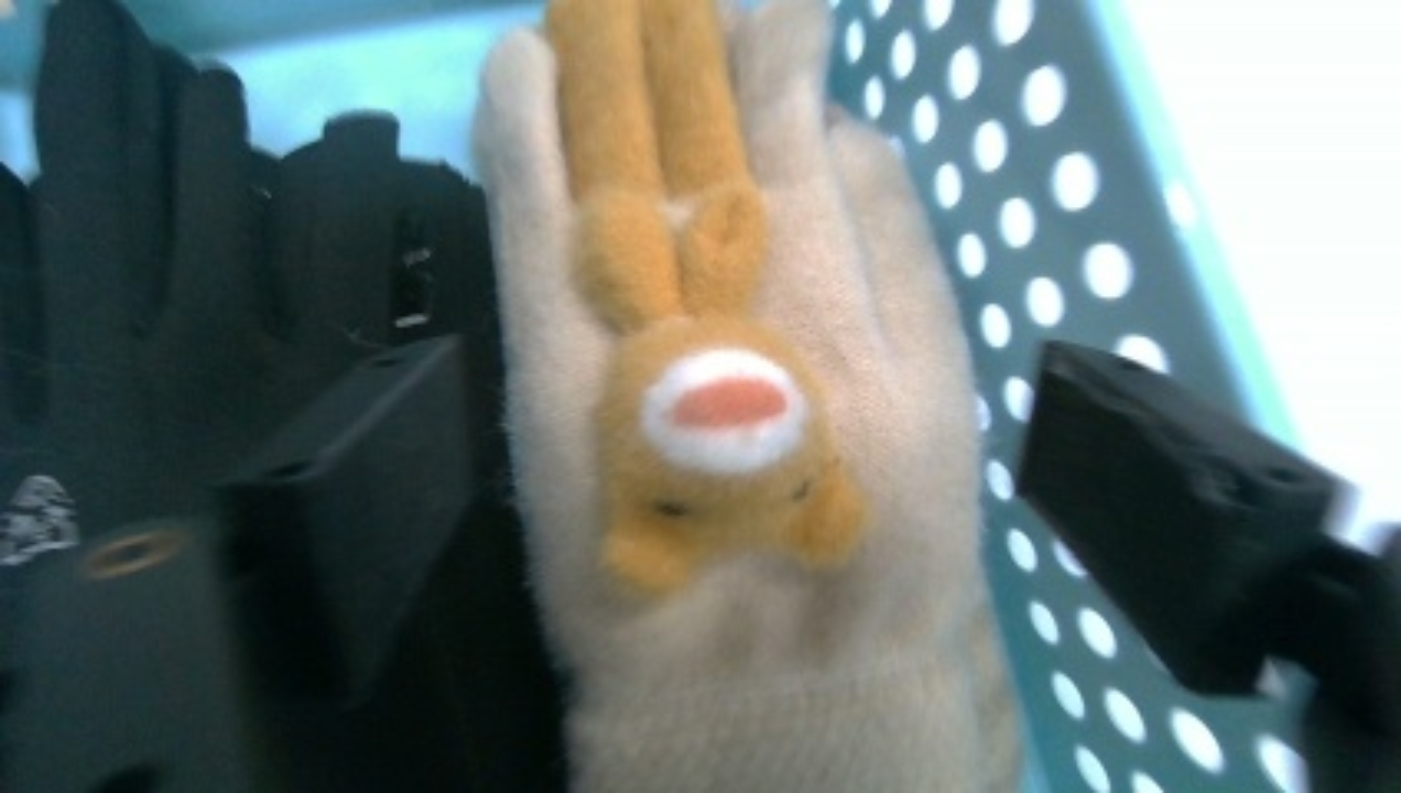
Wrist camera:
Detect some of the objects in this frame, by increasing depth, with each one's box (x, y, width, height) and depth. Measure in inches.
1. beige fuzzy glove: [473, 0, 548, 793], 4.6 in
2. black glove: [3, 0, 486, 532], 5.5 in

